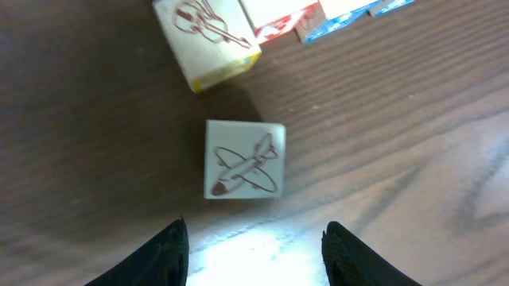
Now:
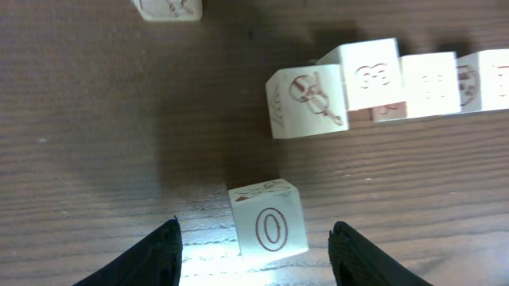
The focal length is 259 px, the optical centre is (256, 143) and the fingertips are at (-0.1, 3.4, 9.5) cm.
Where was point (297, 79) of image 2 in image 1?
[179, 7]
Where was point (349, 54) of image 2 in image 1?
out of view
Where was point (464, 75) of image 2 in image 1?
out of view
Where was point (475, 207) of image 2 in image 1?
[438, 105]
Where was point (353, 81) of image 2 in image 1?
out of view
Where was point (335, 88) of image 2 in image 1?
[229, 6]
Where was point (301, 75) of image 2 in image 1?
[182, 1]
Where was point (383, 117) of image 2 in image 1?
[308, 32]
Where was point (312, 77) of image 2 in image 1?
[198, 0]
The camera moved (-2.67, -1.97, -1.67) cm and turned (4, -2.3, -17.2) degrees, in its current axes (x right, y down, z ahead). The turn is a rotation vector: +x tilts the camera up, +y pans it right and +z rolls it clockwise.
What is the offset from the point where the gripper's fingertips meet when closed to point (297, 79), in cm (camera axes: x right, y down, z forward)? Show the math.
Same point in image 1: (179, 7)
Lens distortion: small
Without the rotation = (179, 7) rotated by (-4, 2.3, 17.2) degrees = (231, 16)
Parallax in x = 231 - 297 = -66 px
Pixels from centre = 231 - 256 = -25 px
Depth = (focal length * move right - pixels from centre * move ahead) / parallax = (259 * (-2.67) - (-25) * (-1.67)) / (-66) = (-691.53 - 41.75) / (-66) = -733.28 / (-66) = 11.1 cm
Right of the camera = (x - centre x) * depth / focal length = (297 - 256) * 11.1 / 259 = 1.8 cm
Down from the camera = (y - centre y) * depth / focal length = (79 - 143) * 11.1 / 259 = -2.7 cm
From the fingertips = (right, down, depth) - fingertips = (1.8, -2.7, 11.1) - (-0.1, 3.4, 9.5) = (1.9, -6.1, 1.6) cm
Between the fingers? no
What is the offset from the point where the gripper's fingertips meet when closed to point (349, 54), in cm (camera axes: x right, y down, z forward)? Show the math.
Same point in image 1: out of view, so can't triangulate
Estimated depth ≈ 11.7 cm
Right of the camera = (x - centre x) * depth / focal length = (349 - 256) * 11.7 / 259 = 4.2 cm
Down from the camera = (y - centre y) * depth / focal length = (54 - 143) * 11.7 / 259 = -4.0 cm
From the fingertips = (right, down, depth) - fingertips = (4.2, -4.0, 11.7) - (-0.1, 3.4, 9.5) = (4.3, -7.4, 2.2) cm
Between the fingers? no
